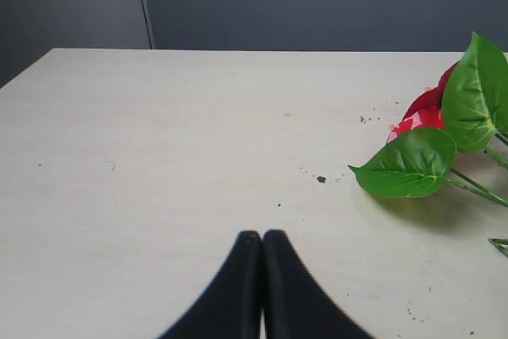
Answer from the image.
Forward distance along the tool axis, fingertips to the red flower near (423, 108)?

I'd say 10.8 in.

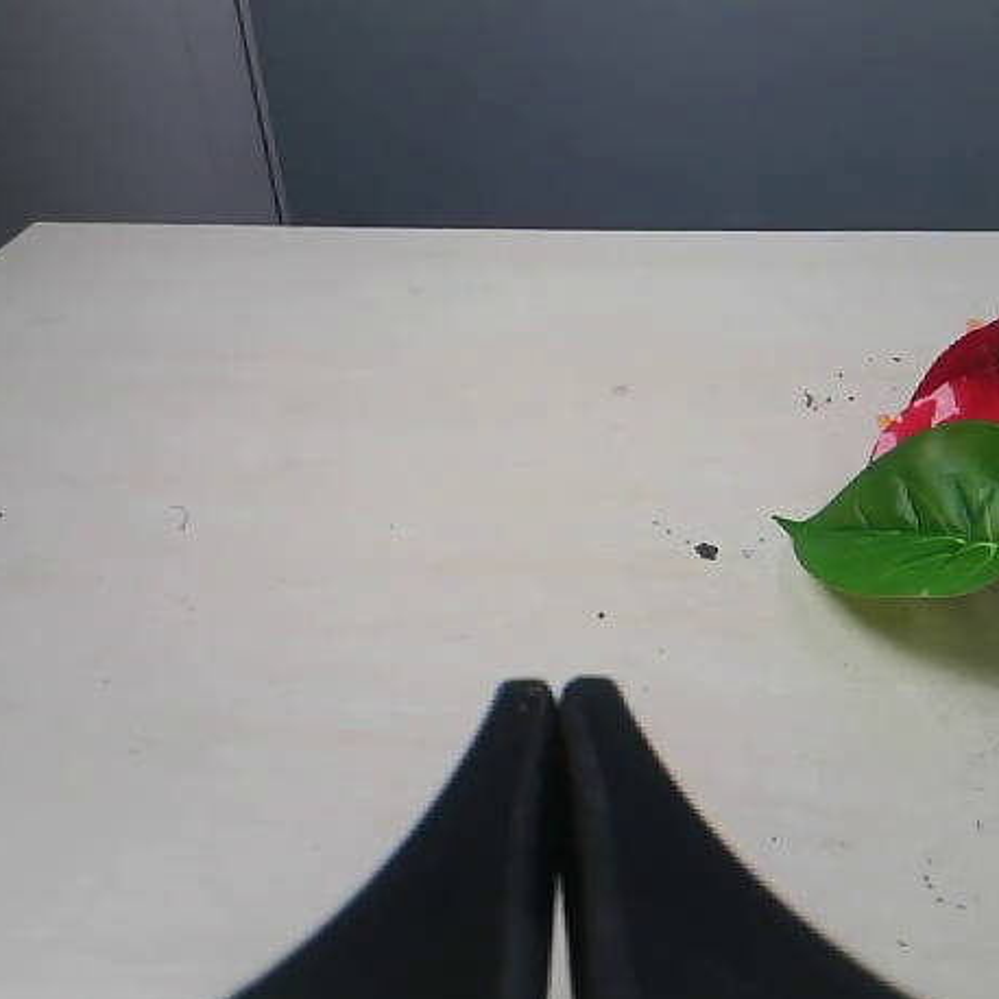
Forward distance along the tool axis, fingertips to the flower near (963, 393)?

I'd say 10.4 in.

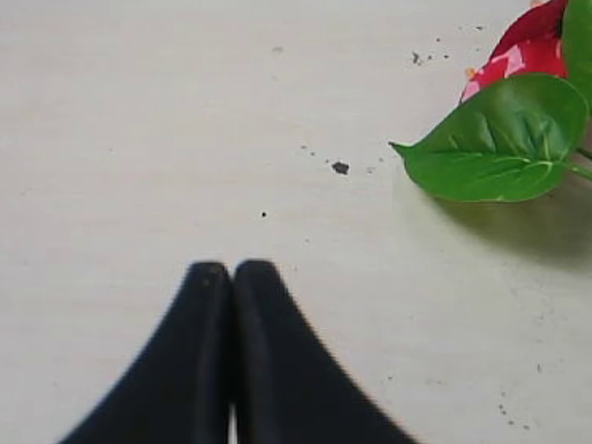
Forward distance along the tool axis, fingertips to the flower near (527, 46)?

I'd say 10.6 in.

